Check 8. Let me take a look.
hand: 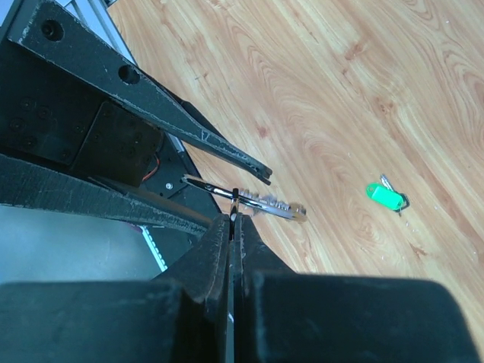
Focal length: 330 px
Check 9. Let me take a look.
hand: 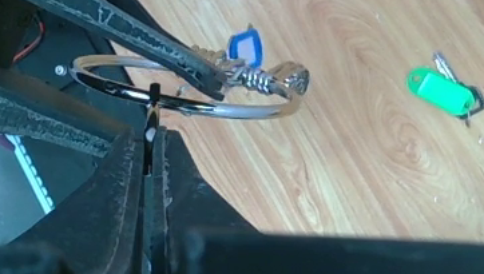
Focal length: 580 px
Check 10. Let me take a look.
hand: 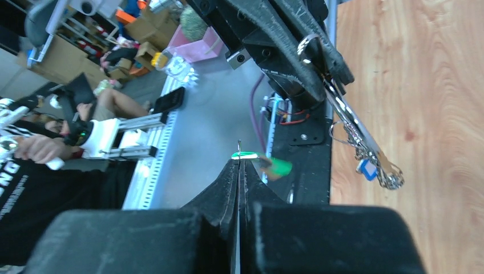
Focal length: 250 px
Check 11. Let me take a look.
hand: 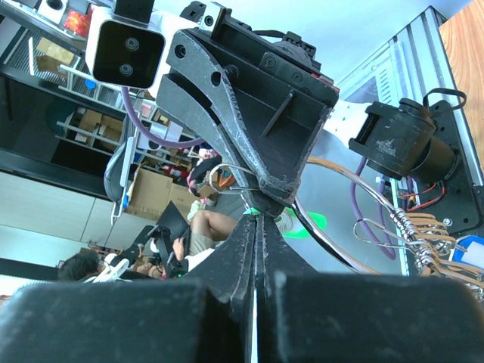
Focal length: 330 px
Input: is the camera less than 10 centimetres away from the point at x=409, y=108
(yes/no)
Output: no
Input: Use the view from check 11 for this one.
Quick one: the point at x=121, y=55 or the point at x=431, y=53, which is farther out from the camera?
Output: point at x=431, y=53
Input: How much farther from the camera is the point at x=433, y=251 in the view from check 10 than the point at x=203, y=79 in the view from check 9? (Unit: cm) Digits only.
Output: 14.7
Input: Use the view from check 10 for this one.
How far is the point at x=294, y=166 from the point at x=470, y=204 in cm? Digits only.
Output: 24.2
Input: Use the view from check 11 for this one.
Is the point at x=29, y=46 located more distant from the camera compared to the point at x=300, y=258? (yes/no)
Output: yes
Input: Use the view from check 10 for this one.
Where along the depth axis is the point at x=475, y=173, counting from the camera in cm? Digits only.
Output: 30.9
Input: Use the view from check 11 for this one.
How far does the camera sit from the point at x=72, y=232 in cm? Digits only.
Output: 392.0
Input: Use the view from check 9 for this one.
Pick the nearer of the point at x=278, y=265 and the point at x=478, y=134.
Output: point at x=278, y=265
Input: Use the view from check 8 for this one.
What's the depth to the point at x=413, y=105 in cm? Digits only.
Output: 43.8
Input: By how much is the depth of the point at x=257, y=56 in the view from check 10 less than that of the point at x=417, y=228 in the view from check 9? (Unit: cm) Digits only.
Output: 30.0
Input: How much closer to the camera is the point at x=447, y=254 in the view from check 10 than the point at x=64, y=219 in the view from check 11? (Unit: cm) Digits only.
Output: 358.0
